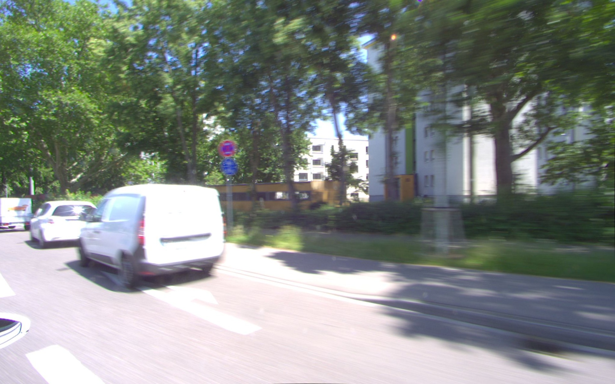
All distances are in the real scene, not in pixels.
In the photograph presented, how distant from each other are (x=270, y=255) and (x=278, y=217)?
584 centimetres

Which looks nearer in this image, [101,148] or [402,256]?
[402,256]

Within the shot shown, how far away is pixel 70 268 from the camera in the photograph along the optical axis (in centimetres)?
701

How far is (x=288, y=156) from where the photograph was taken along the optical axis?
15747 millimetres

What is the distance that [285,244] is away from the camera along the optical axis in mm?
9135

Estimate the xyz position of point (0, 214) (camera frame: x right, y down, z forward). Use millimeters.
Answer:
(-15713, 842, 16065)

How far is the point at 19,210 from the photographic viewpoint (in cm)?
1616

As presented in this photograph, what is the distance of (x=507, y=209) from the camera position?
33.6 ft

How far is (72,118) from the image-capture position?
28546 mm

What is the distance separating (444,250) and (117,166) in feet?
125

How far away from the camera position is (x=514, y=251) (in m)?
6.25

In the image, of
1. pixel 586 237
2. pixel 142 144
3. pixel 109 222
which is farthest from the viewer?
pixel 142 144

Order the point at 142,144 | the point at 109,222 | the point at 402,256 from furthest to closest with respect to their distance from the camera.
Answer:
the point at 142,144 → the point at 402,256 → the point at 109,222

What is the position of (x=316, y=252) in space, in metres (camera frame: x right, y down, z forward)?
(0.23, 1.41, 8.40)

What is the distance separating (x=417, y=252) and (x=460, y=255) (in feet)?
2.97

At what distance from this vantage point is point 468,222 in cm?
1012

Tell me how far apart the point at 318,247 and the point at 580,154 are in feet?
76.4

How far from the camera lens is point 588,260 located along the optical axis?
5853 millimetres

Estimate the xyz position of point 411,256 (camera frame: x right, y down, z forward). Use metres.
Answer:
(2.36, 1.29, 7.18)

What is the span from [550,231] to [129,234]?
10639mm

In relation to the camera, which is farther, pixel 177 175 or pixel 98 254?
pixel 177 175

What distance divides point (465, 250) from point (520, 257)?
136cm

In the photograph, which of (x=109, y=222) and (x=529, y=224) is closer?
(x=109, y=222)
